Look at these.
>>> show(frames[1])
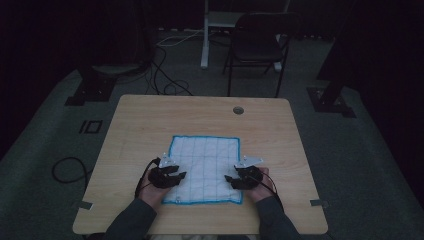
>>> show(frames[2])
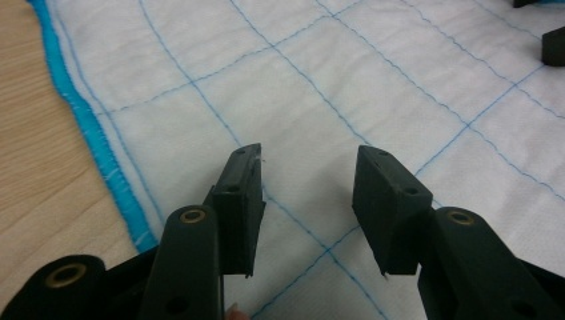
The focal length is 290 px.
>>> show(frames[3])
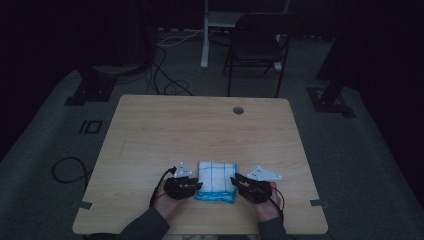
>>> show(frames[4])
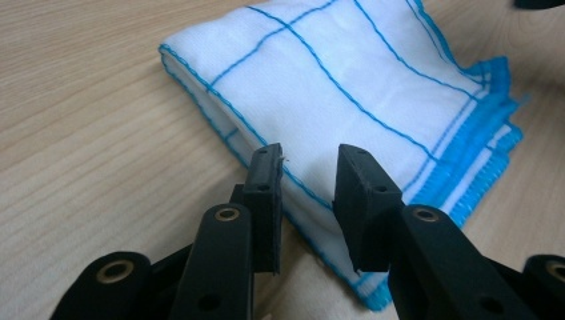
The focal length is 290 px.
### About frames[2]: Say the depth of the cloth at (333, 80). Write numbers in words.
One hundred forty-three millimetres.

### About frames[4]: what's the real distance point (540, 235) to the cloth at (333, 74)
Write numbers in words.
One hundred twenty-six millimetres.

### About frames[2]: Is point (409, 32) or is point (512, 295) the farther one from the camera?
Point (409, 32).

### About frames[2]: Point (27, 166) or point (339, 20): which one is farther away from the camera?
Point (339, 20).

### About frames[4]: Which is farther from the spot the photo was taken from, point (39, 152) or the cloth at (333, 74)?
The cloth at (333, 74).

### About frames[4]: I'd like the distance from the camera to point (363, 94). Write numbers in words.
One hundred forty-two millimetres.

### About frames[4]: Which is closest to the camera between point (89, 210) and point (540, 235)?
Point (89, 210).

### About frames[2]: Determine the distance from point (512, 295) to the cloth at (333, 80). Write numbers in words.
One hundred fourteen millimetres.

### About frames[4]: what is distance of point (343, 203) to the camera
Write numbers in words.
Ninety millimetres.

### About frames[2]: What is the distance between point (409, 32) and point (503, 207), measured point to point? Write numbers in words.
One hundred seven millimetres.

